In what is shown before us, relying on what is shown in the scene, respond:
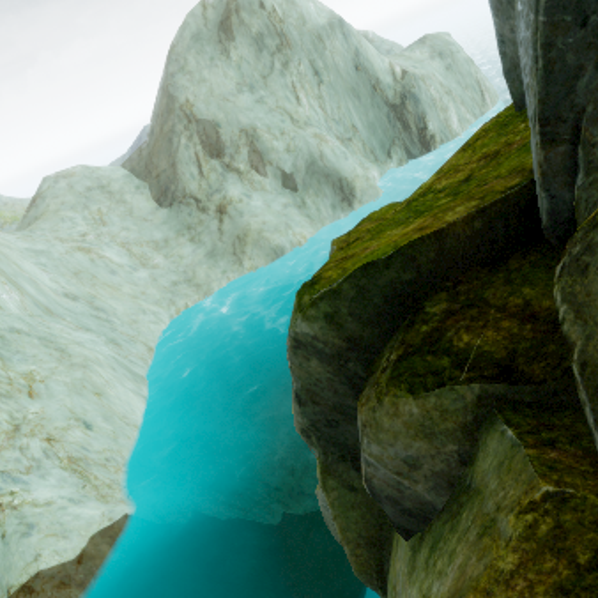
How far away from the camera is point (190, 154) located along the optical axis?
34.6 meters

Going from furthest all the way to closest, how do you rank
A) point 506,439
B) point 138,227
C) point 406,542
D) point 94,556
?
point 138,227
point 94,556
point 406,542
point 506,439

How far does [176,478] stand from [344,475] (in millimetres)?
10664

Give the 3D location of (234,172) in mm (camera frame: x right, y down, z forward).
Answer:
(-3683, -6933, 34050)

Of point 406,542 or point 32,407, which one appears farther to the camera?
point 32,407

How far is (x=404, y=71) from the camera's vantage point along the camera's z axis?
4024 centimetres

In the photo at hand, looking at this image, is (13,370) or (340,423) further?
(13,370)

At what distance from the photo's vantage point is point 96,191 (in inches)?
1368

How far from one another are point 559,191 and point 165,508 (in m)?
14.0

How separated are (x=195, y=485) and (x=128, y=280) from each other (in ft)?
47.1

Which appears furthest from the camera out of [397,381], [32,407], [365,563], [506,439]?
[32,407]

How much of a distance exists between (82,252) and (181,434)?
12.6 metres

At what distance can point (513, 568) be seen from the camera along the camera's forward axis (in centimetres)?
337

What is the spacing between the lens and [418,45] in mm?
44796

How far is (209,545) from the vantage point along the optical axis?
15878 mm

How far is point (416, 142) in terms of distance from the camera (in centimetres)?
3982

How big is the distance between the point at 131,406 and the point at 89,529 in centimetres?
641

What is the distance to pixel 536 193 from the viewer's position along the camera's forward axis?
636 cm

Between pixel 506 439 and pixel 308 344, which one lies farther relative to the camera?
pixel 308 344

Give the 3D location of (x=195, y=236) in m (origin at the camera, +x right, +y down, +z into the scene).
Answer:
(-5.74, -3.24, 32.50)

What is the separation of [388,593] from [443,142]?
36.4m

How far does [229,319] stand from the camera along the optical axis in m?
29.5

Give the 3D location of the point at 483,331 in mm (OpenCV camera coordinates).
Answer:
(1805, 347, 5525)
